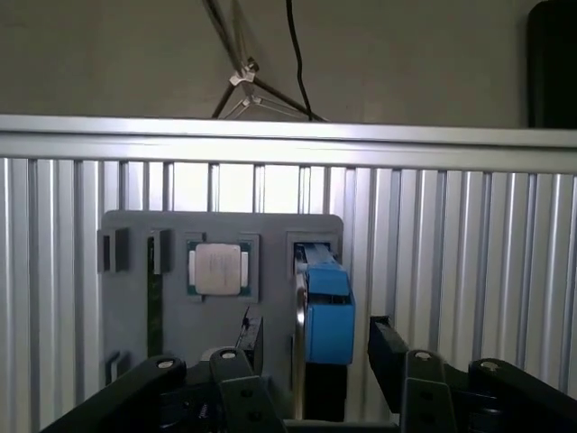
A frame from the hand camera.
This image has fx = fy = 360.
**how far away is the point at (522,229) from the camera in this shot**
The point at (522,229) sits about 0.313 m away.

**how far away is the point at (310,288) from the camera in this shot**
The point at (310,288) sits about 0.165 m away.

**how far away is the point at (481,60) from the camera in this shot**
The point at (481,60) sits about 1.109 m away.

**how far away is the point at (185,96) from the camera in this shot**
The point at (185,96) sits about 1.112 m away.

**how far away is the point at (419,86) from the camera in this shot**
The point at (419,86) sits about 1.109 m away.

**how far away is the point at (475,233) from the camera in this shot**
The point at (475,233) sits about 0.312 m away.

